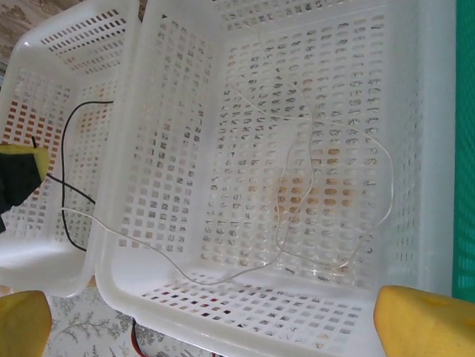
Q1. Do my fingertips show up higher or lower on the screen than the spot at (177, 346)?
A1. The fingertips are higher in the frame.

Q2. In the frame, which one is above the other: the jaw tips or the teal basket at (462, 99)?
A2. The teal basket at (462, 99) appears above the jaw tips in the frame.

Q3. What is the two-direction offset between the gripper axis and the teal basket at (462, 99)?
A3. The gripper should go 0.153 m to the right and 0.032 m up.

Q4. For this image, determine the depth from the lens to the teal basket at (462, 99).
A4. About 0.195 m from the camera.

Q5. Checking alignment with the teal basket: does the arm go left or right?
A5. Right, as far as I can tell.

